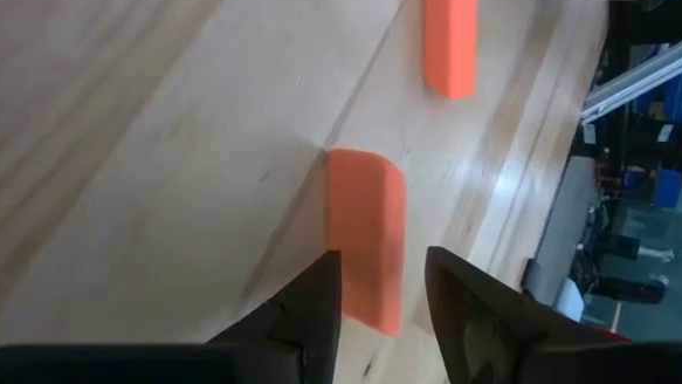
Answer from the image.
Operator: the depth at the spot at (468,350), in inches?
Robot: 3.0 inches.
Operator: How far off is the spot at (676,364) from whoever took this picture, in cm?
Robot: 3.4 centimeters.
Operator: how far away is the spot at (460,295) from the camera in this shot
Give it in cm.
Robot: 8.0 centimeters.
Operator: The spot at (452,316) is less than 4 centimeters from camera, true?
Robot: No.
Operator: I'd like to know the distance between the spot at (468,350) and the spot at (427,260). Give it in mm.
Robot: 30 millimeters.
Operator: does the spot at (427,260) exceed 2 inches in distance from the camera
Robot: Yes.
